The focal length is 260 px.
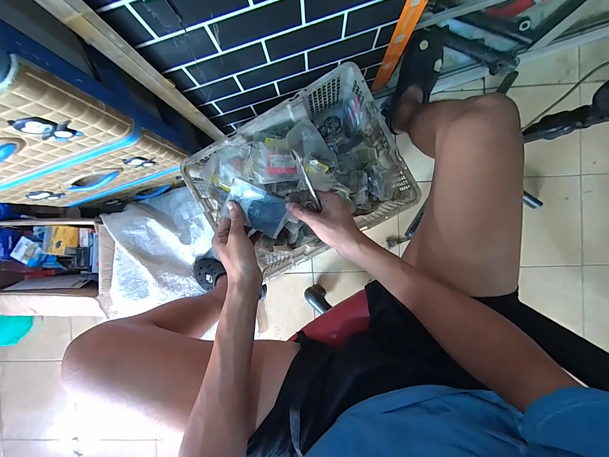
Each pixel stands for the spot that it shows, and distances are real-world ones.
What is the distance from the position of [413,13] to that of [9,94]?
64.7 cm

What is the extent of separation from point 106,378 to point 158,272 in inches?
18.42

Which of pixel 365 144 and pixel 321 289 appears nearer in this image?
pixel 365 144

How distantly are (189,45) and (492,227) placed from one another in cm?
54.1

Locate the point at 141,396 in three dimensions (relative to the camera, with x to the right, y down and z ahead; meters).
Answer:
(-0.216, 0.223, 0.351)

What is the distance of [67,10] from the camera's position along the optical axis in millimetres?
306

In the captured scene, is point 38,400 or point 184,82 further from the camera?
point 38,400

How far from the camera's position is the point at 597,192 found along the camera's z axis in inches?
34.88

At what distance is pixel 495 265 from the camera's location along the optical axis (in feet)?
1.213

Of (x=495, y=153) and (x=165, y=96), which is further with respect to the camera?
(x=165, y=96)

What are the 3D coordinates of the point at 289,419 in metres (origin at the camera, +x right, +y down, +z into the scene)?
(-0.021, 0.278, 0.386)

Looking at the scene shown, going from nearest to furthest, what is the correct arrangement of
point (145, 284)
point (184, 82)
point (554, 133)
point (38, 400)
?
point (184, 82), point (554, 133), point (145, 284), point (38, 400)

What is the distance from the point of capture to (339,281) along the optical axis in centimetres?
93.5

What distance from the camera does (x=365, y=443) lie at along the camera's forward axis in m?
0.289

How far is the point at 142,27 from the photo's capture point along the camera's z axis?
374mm

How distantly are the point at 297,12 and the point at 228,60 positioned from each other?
0.498 ft

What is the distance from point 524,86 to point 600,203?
463mm

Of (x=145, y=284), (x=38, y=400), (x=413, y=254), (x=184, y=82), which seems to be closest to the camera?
(x=413, y=254)

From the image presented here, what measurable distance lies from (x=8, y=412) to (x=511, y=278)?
1773 mm

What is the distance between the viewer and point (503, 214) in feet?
1.203

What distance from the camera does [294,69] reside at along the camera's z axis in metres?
0.575

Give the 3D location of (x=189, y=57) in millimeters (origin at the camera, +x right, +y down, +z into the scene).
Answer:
(-198, -293, 455)

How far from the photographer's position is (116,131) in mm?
461
